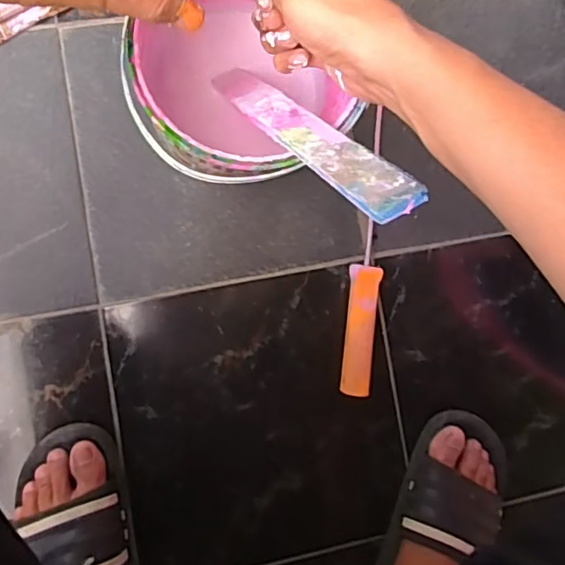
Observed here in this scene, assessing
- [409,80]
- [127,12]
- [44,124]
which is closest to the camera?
[127,12]

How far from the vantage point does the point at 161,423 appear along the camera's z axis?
58.3 centimetres

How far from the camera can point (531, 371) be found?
2.186 ft

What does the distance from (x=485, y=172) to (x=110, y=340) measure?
42.1 centimetres

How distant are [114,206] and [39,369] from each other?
182 mm

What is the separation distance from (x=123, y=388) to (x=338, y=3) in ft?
1.438

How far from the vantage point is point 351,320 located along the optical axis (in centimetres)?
59.3

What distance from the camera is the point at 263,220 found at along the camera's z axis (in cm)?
58.2

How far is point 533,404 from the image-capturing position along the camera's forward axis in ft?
2.193

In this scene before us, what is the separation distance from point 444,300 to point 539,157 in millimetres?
389

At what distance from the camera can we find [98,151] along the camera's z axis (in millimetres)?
540

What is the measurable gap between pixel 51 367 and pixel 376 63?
0.446 metres

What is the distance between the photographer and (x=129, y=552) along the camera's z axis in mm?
571

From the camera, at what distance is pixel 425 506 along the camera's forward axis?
2.010 ft

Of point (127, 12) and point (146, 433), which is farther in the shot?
point (146, 433)

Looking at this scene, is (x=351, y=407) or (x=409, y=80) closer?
(x=409, y=80)

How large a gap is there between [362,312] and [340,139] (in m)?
0.262

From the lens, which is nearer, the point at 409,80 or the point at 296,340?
the point at 409,80

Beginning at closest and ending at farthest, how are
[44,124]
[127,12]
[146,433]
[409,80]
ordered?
1. [127,12]
2. [409,80]
3. [44,124]
4. [146,433]

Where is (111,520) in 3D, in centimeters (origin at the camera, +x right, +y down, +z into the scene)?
(-16.5, 22.0, 54.4)

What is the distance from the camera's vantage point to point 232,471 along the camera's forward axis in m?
0.603

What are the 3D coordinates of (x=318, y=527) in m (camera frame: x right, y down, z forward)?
(0.034, 0.249, 0.619)

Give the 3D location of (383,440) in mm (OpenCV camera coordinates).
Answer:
(107, 165, 634)
